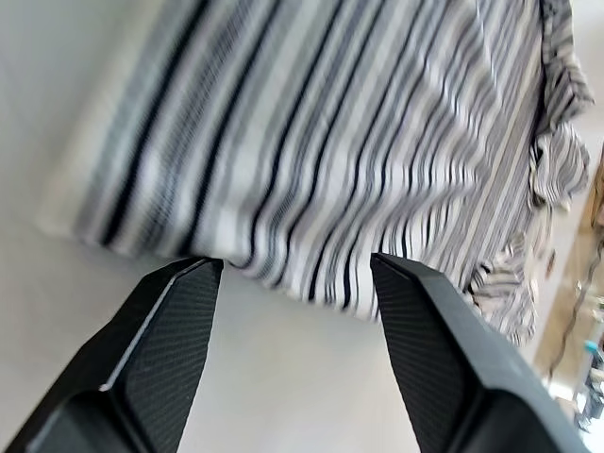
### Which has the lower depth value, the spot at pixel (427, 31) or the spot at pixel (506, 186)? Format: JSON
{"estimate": "spot at pixel (427, 31)"}

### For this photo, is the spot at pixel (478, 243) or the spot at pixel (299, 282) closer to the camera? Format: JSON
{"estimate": "spot at pixel (299, 282)"}

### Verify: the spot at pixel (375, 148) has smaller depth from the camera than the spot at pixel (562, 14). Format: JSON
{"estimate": true}

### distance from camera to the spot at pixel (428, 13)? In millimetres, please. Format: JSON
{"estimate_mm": 125}

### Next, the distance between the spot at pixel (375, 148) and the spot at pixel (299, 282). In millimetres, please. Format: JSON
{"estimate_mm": 66}

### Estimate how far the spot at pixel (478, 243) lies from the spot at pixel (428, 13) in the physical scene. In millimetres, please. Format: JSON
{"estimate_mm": 168}

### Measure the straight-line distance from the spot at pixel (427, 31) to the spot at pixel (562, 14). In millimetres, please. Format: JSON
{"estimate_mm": 202}

